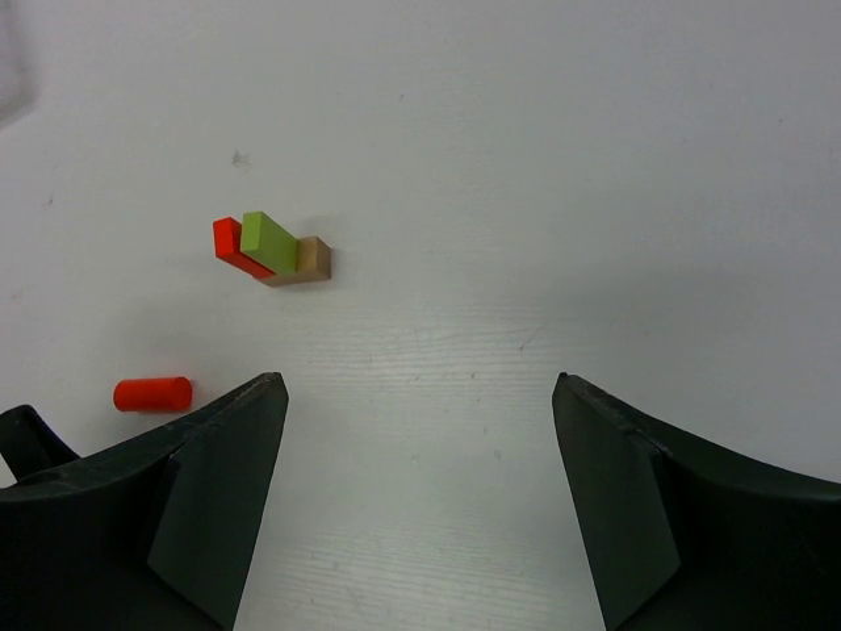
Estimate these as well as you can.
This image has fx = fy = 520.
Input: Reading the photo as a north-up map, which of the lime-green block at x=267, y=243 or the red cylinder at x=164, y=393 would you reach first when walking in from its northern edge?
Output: the lime-green block
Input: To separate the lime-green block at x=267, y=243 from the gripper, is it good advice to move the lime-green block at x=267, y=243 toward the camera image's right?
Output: no
